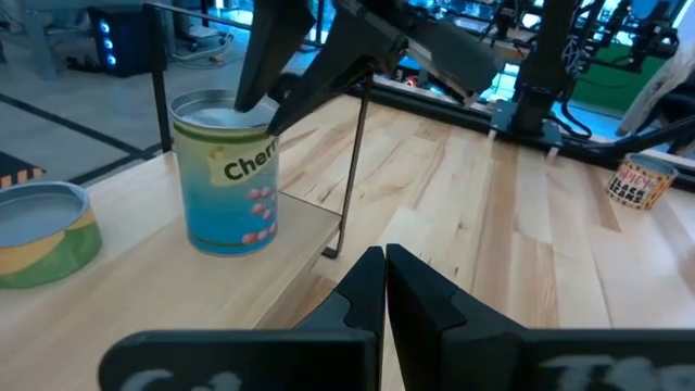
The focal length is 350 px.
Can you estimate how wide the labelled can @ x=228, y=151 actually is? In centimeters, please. 6.1 centimeters
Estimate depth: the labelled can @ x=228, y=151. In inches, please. 8.2 inches
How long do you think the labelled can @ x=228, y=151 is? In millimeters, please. 113 millimeters
